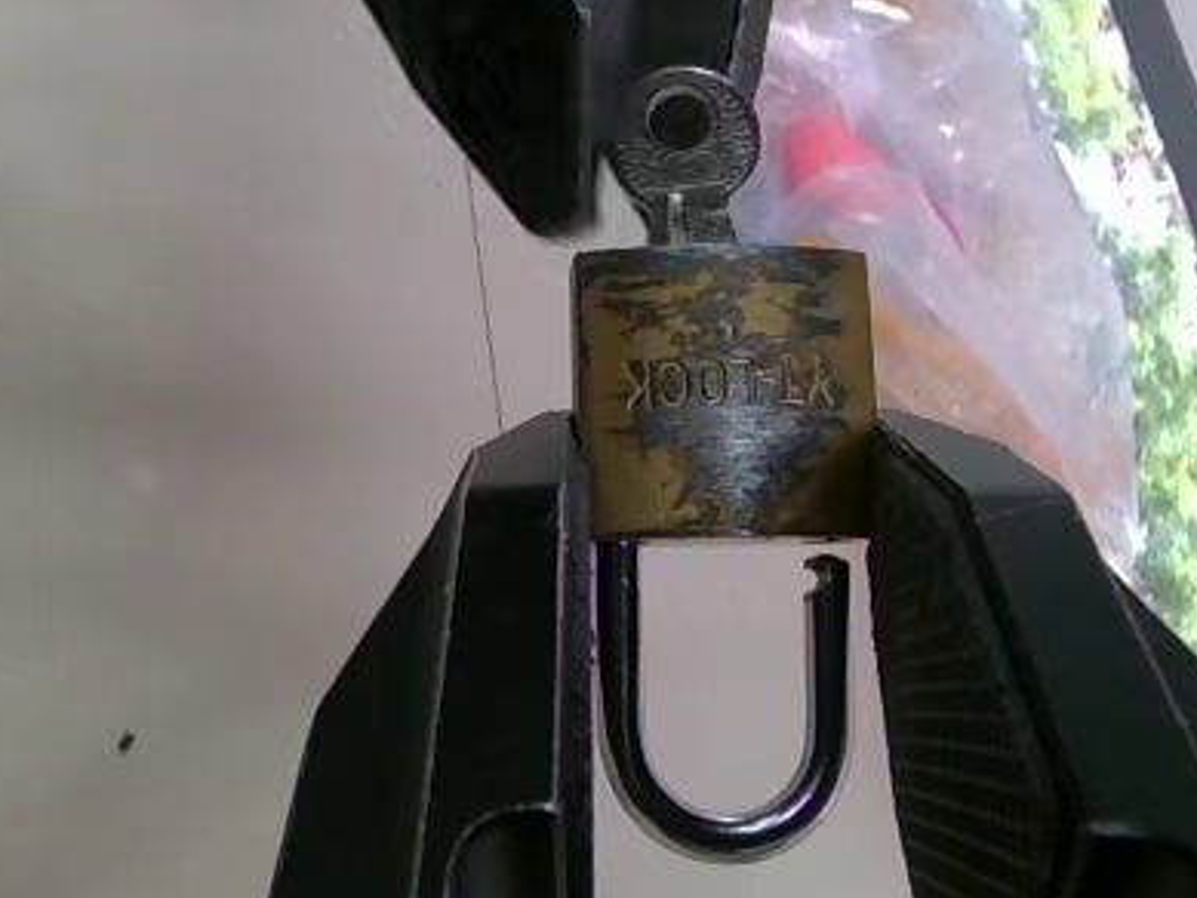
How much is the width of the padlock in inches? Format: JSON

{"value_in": 1.0}

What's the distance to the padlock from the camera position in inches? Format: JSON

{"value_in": 3.9}

